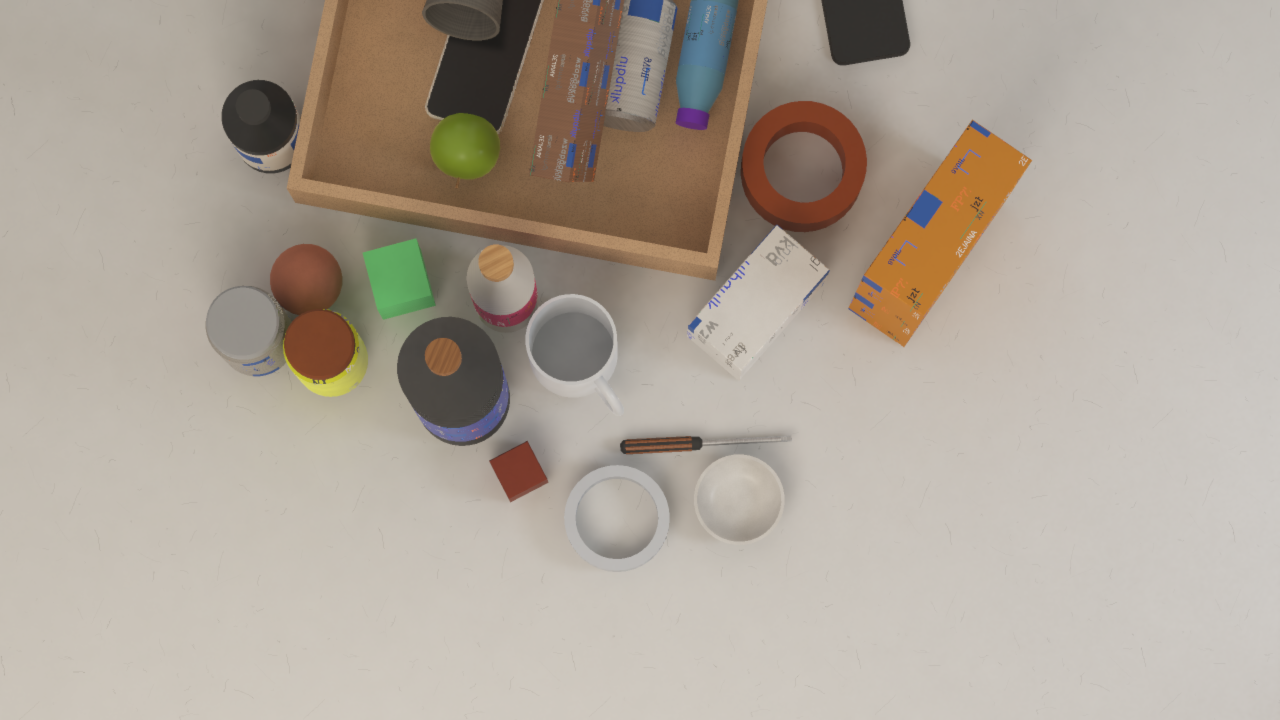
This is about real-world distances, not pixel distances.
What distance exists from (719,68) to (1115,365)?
46.0 cm

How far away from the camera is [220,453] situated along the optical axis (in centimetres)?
293.5

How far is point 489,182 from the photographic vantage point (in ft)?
9.73

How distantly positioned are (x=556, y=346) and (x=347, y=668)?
1.162 feet

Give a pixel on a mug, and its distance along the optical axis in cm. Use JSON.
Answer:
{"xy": [574, 348], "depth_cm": 294.4}

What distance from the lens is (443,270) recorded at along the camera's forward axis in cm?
295.7

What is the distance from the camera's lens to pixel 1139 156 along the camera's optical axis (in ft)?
9.75

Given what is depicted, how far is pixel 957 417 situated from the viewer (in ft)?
9.65

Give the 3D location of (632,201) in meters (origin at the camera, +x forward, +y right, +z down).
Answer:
(2.963, -0.007, -0.148)

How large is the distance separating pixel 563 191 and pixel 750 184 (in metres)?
0.18

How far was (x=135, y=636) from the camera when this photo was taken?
291.3cm

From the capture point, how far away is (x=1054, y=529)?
2.93 meters

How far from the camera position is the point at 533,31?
2977mm

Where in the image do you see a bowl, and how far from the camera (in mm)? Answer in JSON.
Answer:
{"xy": [739, 499], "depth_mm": 2926}

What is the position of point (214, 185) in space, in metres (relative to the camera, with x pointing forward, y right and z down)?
(2.967, -0.399, -0.164)

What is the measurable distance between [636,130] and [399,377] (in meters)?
0.39
